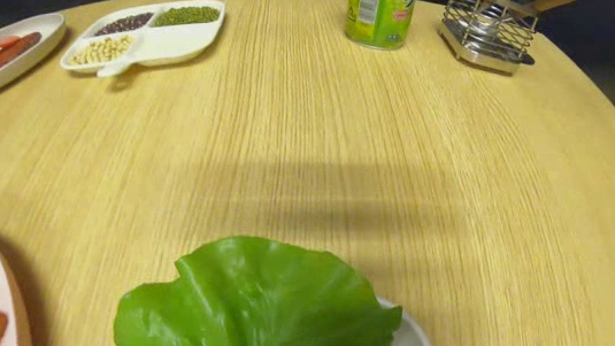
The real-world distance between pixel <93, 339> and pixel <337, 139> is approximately 19.9 cm.
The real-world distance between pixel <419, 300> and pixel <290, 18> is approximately 34.0 cm.
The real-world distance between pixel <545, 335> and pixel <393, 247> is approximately 10.9 cm.
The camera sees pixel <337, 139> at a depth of 24.7 cm.
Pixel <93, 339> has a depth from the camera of 15.0 cm.
